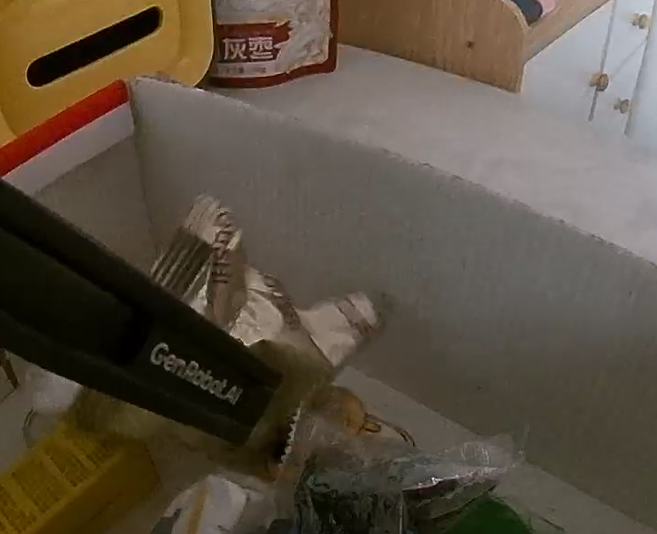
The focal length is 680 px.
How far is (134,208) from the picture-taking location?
12.32 inches

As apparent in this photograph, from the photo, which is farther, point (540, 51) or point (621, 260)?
point (540, 51)

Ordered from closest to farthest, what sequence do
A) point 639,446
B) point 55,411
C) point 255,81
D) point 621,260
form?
1. point 621,260
2. point 639,446
3. point 55,411
4. point 255,81

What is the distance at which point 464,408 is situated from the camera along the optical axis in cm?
26.0

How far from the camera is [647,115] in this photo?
1.033 m

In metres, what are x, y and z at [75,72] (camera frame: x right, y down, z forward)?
(-0.150, -0.120, 0.379)

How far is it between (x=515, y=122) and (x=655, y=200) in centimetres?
11.5

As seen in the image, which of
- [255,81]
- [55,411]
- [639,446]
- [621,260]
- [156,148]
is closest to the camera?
[621,260]

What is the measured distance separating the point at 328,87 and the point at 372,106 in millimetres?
42

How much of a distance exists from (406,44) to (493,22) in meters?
0.079

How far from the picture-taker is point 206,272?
195mm

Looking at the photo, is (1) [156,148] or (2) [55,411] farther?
(1) [156,148]

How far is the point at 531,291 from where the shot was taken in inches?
8.35

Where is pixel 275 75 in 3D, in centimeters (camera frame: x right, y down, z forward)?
(-4.0, -14.4, 49.8)

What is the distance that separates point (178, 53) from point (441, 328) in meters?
0.291

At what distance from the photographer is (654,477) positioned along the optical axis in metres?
0.211

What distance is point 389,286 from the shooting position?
0.253 meters

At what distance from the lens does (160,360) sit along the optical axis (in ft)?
0.337

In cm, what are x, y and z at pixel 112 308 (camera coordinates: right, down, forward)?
(-3.2, 0.5, 9.7)

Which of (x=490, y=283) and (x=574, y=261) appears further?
(x=490, y=283)

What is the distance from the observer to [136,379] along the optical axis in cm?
10.0

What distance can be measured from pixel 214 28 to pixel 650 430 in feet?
1.306

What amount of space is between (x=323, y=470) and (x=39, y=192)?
185 mm
